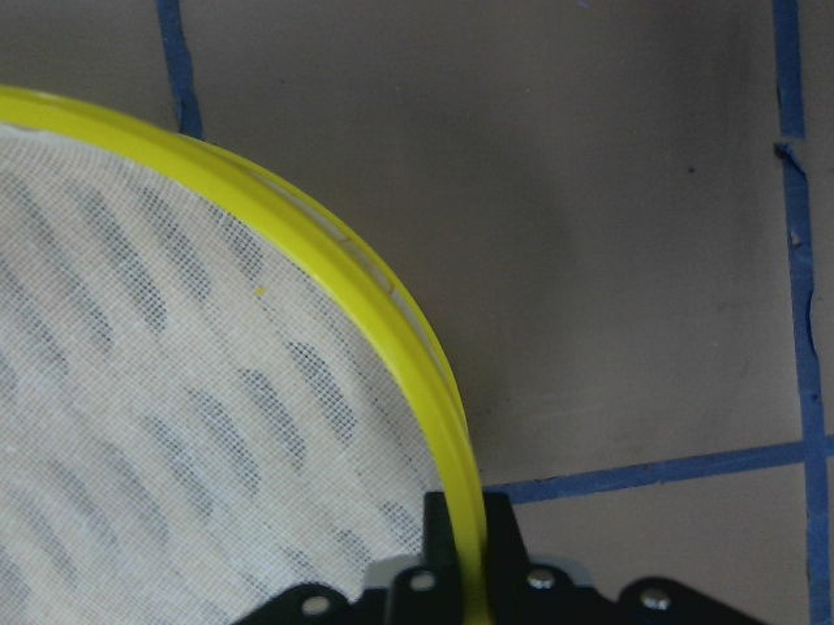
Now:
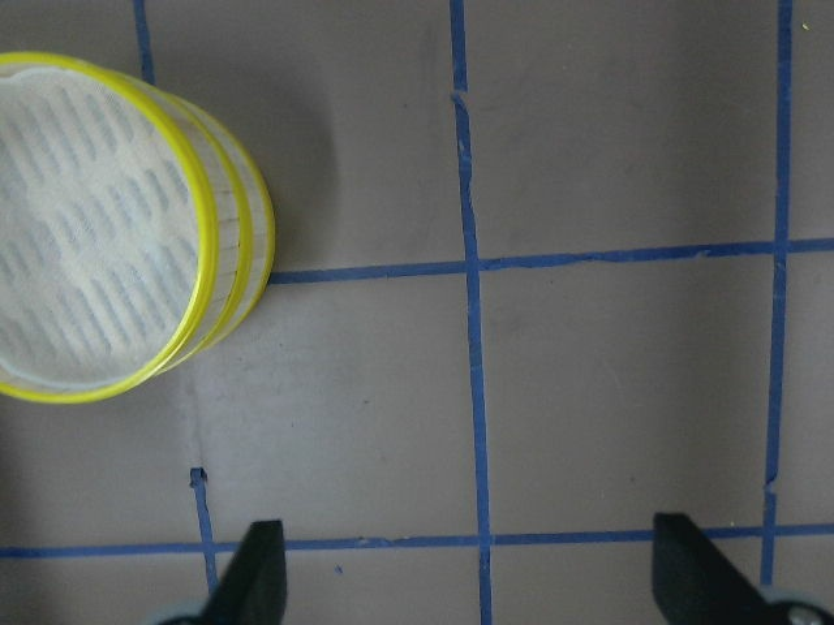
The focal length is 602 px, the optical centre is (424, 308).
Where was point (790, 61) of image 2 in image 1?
out of view
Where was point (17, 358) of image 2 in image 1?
out of view
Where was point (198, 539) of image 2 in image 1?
out of view
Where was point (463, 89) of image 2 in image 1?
[796, 133]
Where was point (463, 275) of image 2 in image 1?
[798, 466]
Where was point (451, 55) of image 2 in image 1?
[775, 74]
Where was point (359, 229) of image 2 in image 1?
[609, 401]
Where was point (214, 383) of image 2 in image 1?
out of view
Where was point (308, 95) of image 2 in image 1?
[509, 162]
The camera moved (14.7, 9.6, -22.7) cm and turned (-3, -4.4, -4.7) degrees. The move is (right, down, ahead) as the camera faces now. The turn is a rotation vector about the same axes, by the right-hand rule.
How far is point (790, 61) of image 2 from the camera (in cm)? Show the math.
Match in image 1: out of view, so can't triangulate
Depth ≈ 43.8 cm
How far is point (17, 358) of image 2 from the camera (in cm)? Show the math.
Match in image 1: out of view, so can't triangulate
Depth ≈ 40.2 cm
